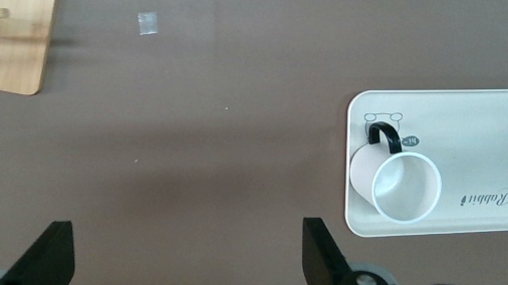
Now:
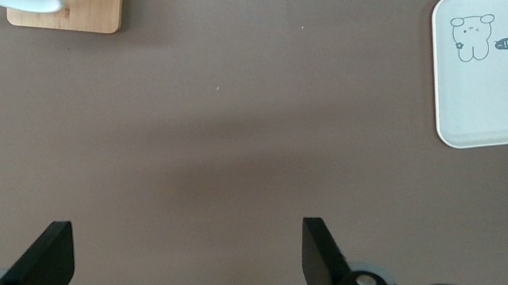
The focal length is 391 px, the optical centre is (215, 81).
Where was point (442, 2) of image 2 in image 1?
[358, 98]
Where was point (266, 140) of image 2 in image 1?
[181, 218]
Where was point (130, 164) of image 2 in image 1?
[34, 233]
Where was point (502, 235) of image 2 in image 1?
out of view
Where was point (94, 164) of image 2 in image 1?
out of view
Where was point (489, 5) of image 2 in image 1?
[398, 104]
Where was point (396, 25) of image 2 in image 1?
[315, 115]
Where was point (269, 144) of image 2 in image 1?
[184, 221]
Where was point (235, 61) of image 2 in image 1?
[157, 136]
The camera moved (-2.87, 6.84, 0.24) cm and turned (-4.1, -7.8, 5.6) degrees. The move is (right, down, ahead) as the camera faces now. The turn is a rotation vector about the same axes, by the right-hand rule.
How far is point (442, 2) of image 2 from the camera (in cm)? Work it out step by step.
In image 1: (358, 98)
Lens distortion: small
Corrected for the turn = (358, 98) rotated by (4.1, 7.8, -5.6) degrees = (422, 53)
Shift in y = 53 − 2 = 51 px
Pixels from centre = 53 − 81 = -28 px
Depth = (focal length × move down − pixels from centre × move ahead) ÷ shift = (391 × 6.84 − (-28) × 0.24) ÷ 51 = (2674.44 − (-6.72)) ÷ 51 = 2681.16 ÷ 51 = 52.6 cm
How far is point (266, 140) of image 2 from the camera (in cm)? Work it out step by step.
In image 1: (181, 218)
Lens distortion: small
Corrected for the turn = (181, 218) rotated by (4.1, 7.8, -5.6) degrees = (246, 187)
Shift in y = 187 − 140 = 47 px
Pixels from centre = 187 − 81 = 106 px
Depth = (focal length × move down − pixels from centre × move ahead) ÷ shift = (391 × 6.84 − 106 × 0.24) ÷ 47 = (2674.44 − 25.44) ÷ 47 = 2649 ÷ 47 = 56.4 cm
